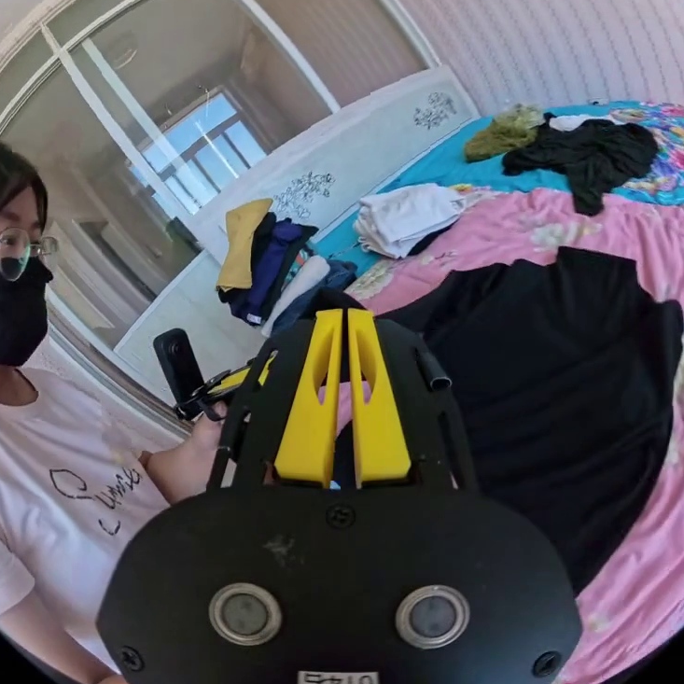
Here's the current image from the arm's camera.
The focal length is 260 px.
[INFO] black long sleeve position in the image: (565, 376)
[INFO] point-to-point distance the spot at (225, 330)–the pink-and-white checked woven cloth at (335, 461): Pink-and-white checked woven cloth not found
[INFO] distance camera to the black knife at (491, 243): Black knife not visible
